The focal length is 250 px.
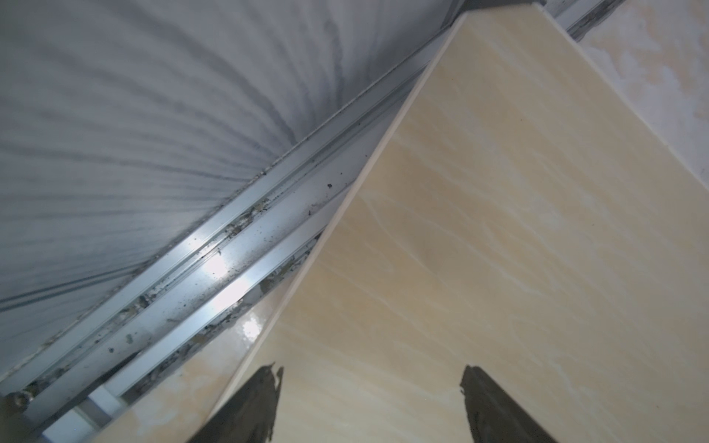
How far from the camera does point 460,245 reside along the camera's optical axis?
130 millimetres

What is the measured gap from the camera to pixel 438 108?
0.124 m

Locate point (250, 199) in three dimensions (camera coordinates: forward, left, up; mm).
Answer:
(159, 72, 21)

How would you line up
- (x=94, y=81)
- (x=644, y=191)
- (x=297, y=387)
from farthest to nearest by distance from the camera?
(x=644, y=191) → (x=297, y=387) → (x=94, y=81)

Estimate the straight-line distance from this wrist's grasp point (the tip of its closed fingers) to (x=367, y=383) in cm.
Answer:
3.9

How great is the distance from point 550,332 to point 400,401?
0.305 ft

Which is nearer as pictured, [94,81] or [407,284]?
[94,81]

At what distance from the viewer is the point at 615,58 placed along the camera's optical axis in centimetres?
13.6

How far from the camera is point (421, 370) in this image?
0.132 metres

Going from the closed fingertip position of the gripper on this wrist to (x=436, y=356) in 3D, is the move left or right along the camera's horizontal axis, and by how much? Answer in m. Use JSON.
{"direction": "right", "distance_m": 0.039}

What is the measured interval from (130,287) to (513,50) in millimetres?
256

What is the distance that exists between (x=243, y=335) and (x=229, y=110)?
97 mm

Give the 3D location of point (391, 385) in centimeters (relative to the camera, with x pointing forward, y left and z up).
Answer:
(13.0, -1.5, -7.5)

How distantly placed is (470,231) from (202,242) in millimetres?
163

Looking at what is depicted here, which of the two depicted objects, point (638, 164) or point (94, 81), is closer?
point (94, 81)

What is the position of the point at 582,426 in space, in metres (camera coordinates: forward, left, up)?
(0.151, -0.134, -0.110)

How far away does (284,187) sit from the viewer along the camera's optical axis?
0.162m

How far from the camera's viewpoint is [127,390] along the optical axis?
137 mm

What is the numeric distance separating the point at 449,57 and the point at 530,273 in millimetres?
115

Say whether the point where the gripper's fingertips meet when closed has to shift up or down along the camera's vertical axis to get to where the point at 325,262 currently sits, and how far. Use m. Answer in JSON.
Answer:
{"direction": "up", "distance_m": 0.037}

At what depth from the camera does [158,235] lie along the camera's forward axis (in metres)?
0.133

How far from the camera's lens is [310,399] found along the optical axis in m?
0.125

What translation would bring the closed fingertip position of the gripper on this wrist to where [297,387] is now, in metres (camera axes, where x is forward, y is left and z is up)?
(0.028, 0.033, -0.021)

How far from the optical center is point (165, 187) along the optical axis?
9.9cm

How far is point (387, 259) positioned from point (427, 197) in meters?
0.036

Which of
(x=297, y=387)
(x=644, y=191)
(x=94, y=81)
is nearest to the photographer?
(x=94, y=81)
